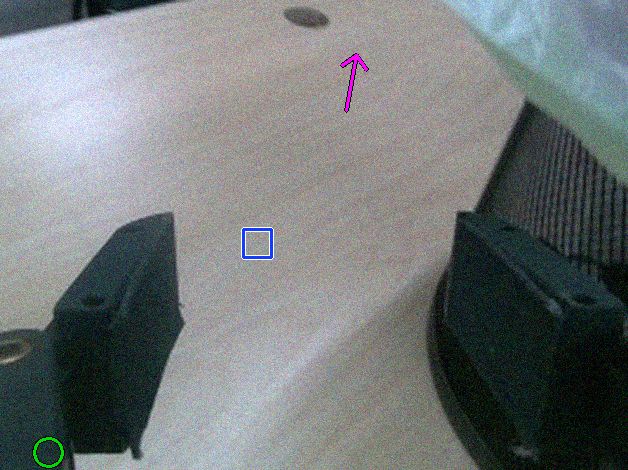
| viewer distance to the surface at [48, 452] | 5 centimetres |
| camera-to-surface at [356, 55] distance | 49 centimetres |
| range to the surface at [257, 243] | 30 centimetres |
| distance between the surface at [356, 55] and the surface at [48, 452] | 49 centimetres |
